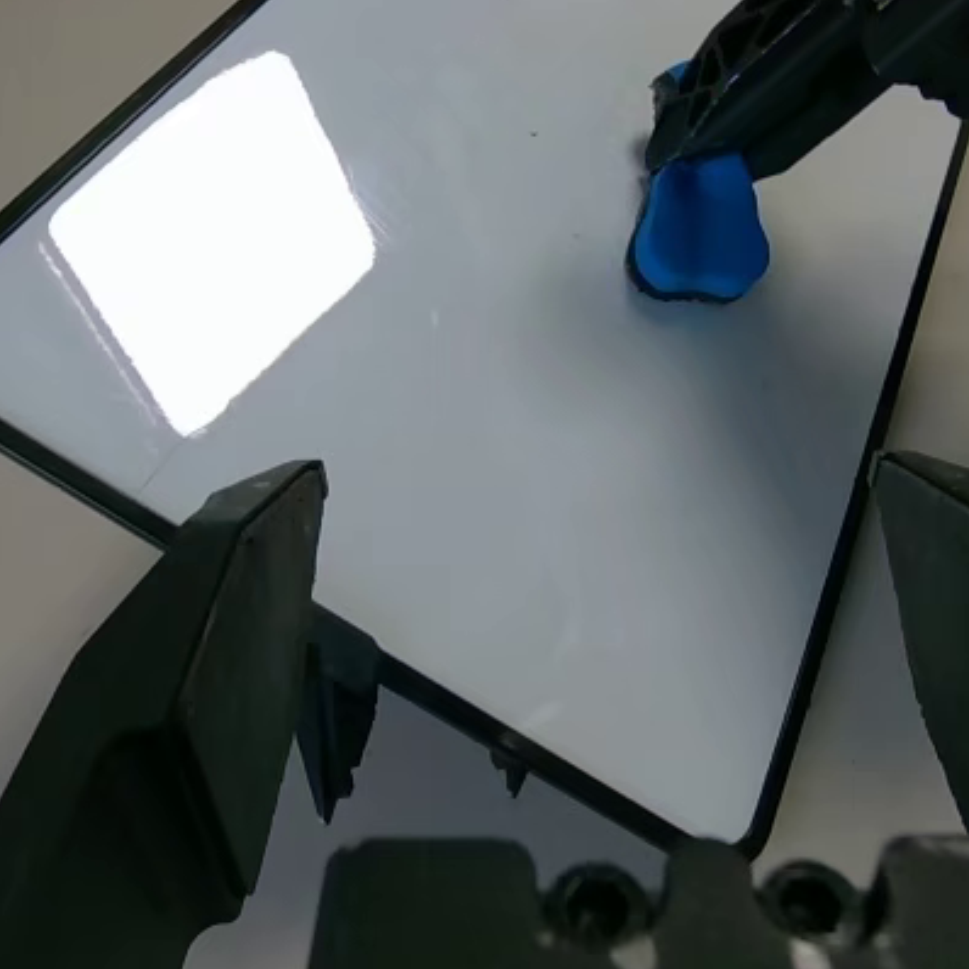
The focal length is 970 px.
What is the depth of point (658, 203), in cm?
25.8
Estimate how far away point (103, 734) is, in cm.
7.6
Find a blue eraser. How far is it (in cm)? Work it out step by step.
Pixel: (699, 242)
Endpoints: (698, 159), (698, 298)
Size in the image = 298 − 159 = 139 px
Actual size ≈ 3.8 cm
Depth = focal length × actual size / size in the image = 970 × 3.8 / 139 = 26.5 cm
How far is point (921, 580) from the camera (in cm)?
10.8
